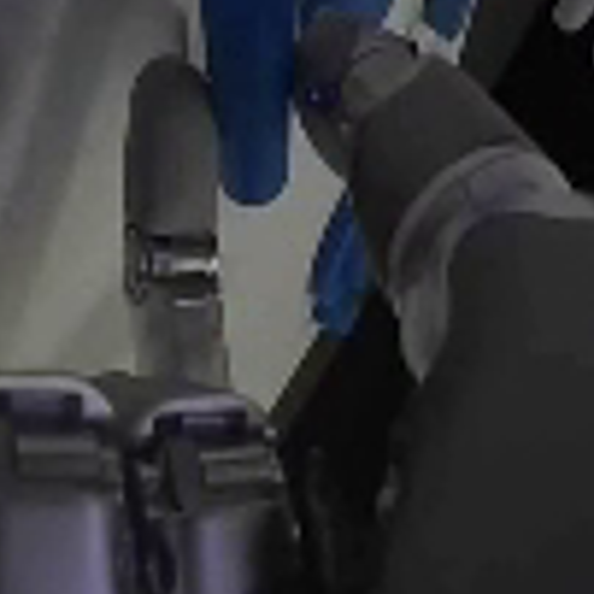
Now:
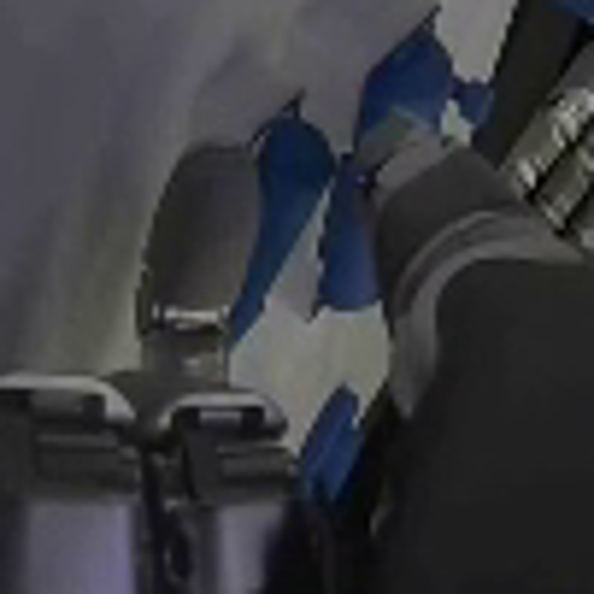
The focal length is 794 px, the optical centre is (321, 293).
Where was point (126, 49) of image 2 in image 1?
out of view
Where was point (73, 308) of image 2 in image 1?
out of view
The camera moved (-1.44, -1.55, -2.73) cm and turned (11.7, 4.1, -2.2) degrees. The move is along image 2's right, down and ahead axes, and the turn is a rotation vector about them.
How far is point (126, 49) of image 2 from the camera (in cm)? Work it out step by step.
Match in image 1: out of view, so can't triangulate
Depth by eye ~ 13.0 cm
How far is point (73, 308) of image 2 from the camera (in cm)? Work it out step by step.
Match in image 1: out of view, so can't triangulate
Depth by eye ~ 14.6 cm
